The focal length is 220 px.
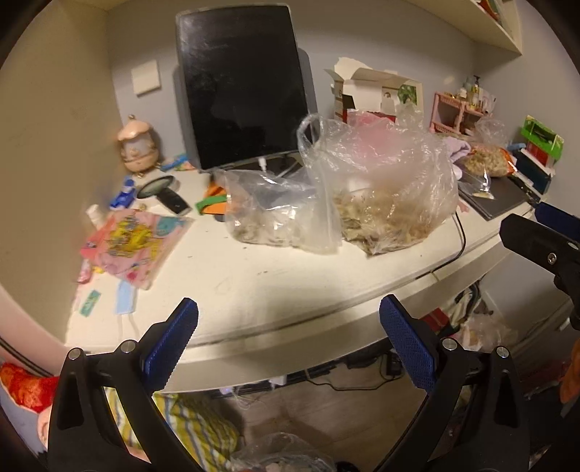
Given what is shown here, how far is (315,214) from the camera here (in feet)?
1.074

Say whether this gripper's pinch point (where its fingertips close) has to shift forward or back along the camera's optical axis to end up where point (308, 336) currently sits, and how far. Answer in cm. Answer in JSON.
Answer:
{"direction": "forward", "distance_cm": 10.5}

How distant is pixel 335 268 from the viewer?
0.280 meters

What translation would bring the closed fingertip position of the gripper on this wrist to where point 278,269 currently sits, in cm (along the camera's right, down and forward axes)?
(-1.2, 0.8, 15.3)

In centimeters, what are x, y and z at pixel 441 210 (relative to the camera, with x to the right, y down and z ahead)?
(23.4, -3.8, 28.0)

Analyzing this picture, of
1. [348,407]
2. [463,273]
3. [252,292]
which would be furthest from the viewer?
[348,407]

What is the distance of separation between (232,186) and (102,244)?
0.269 m

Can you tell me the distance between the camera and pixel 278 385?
2.374 ft

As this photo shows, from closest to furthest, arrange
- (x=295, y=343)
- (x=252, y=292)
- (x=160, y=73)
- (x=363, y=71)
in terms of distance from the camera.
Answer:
(x=295, y=343)
(x=252, y=292)
(x=363, y=71)
(x=160, y=73)

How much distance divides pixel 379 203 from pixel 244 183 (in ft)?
0.652

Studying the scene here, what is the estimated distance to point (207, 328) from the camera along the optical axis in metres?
0.224

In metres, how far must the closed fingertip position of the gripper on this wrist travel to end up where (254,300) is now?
0.132

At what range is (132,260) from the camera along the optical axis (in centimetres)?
28.5

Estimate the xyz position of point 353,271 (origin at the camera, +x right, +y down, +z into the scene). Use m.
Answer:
(0.084, 0.046, 0.274)

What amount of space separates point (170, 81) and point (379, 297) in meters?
0.725

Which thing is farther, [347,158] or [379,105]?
[379,105]

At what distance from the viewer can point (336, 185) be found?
1.090ft

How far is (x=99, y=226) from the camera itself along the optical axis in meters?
0.333

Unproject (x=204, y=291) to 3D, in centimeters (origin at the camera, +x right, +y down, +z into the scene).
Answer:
(-10.5, 7.0, 26.0)

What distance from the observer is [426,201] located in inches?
10.50

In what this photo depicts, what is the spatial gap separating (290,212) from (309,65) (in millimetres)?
298

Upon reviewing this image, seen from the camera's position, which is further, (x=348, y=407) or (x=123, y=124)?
(x=348, y=407)

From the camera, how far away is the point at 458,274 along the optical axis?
291 mm

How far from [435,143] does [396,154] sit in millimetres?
73

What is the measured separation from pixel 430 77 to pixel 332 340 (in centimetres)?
104.6

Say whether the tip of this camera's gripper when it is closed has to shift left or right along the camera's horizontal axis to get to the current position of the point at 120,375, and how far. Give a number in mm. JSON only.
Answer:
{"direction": "left", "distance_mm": 53}

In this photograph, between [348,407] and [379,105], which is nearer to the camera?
[379,105]
